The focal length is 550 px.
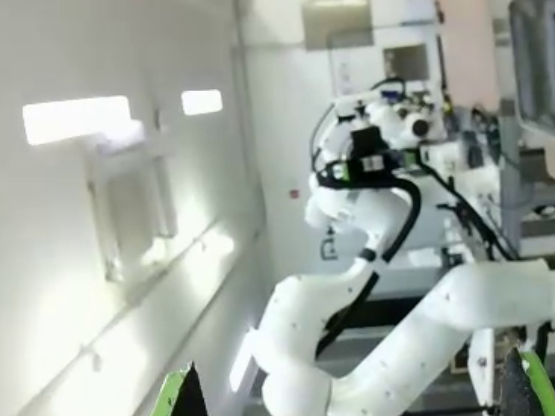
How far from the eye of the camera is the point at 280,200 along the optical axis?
638.3 cm

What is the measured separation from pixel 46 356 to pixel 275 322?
1.688m

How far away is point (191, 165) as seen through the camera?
427.8 centimetres

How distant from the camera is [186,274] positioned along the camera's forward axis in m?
3.903

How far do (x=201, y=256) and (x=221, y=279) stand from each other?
1.601 ft

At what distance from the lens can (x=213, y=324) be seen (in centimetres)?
433.0

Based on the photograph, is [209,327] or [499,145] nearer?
[499,145]

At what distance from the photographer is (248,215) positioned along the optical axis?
18.909ft

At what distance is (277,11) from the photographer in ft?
20.331

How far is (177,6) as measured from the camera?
4348 millimetres

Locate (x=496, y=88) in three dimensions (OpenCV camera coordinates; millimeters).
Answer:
(742, -414, 1762)

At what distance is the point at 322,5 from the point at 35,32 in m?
4.384

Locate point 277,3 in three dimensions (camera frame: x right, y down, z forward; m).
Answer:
(-0.027, -2.384, 6.190)

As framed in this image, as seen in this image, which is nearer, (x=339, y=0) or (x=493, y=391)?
(x=493, y=391)

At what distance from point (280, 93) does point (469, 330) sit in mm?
5655

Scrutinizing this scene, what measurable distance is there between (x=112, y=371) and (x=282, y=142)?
13.257 ft

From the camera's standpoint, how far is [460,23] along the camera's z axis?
6.900ft

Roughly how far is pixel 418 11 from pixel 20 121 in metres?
5.035

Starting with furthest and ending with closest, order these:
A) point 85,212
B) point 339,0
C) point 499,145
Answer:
point 339,0 → point 85,212 → point 499,145

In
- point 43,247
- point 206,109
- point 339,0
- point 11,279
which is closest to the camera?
point 11,279

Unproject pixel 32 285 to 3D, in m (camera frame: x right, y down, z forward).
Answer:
(-1.050, 0.319, 2.197)

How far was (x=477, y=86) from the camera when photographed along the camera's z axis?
1.992m

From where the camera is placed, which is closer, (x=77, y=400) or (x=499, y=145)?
(x=499, y=145)
